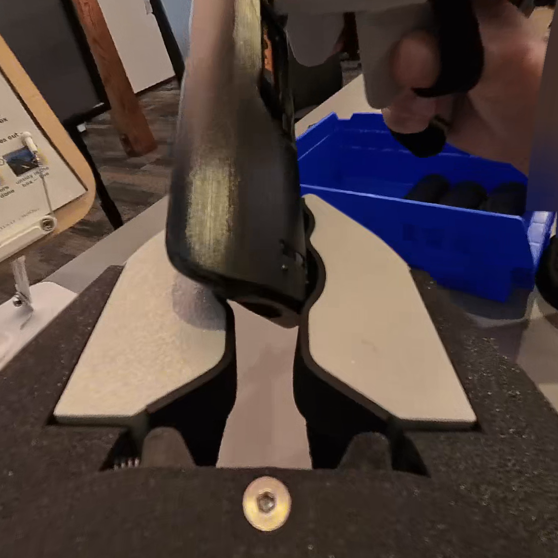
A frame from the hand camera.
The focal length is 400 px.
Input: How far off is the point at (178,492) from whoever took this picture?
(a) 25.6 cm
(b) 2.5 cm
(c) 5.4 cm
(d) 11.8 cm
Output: (c) 5.4 cm
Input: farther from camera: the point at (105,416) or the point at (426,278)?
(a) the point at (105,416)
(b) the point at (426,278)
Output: (b) the point at (426,278)
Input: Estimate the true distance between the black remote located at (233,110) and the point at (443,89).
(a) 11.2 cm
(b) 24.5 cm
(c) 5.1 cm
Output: (a) 11.2 cm
